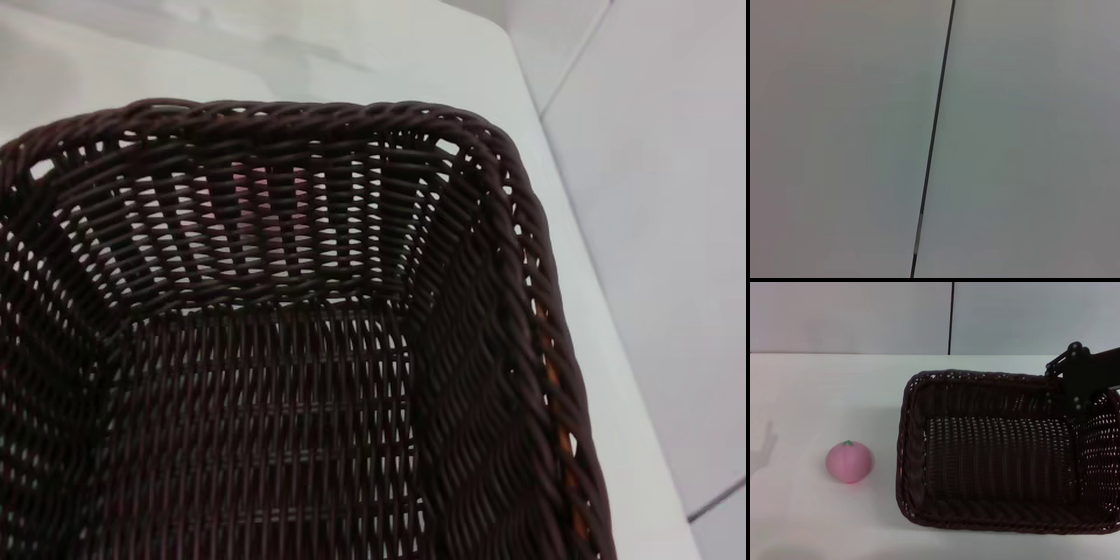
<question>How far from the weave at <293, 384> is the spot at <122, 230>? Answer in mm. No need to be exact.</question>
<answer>About 119mm</answer>
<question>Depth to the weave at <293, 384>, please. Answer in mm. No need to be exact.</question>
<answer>About 383mm</answer>
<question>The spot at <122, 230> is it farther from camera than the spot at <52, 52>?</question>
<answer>No</answer>
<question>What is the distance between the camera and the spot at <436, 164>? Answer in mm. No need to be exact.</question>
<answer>About 347mm</answer>
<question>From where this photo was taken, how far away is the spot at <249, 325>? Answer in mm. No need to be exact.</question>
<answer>About 402mm</answer>
